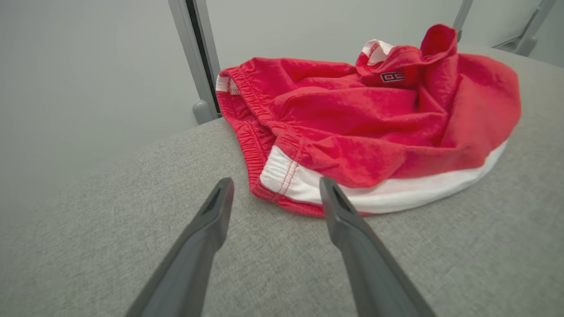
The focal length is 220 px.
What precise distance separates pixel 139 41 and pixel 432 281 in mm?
527

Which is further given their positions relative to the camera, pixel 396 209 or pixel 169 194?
pixel 169 194

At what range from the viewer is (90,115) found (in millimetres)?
416

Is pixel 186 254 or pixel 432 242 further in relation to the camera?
pixel 432 242

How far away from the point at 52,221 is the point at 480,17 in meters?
1.441

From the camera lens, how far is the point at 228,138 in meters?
0.215

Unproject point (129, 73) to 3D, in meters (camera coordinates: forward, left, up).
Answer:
(0.409, 0.295, 0.184)

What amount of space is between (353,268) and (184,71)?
1.698ft

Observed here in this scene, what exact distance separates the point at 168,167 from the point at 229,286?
124 millimetres

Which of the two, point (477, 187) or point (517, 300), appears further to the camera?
point (477, 187)

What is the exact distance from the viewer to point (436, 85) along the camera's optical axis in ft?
0.598

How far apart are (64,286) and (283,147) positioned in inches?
5.96

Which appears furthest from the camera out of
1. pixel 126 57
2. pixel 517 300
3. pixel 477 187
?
pixel 126 57

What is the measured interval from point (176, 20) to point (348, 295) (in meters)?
0.509

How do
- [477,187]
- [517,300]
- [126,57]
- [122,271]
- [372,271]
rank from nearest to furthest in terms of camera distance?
[372,271]
[517,300]
[122,271]
[477,187]
[126,57]

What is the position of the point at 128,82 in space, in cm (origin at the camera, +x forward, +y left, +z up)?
(41.7, 30.2, 16.9)

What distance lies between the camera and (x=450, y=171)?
14.0 cm

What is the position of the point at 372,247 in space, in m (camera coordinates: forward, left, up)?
(0.068, -0.029, -0.025)

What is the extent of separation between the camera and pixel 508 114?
167 mm

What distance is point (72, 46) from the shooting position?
0.340 meters

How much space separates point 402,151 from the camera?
0.429ft

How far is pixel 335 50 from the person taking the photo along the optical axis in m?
0.628

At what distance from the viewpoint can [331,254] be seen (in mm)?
120
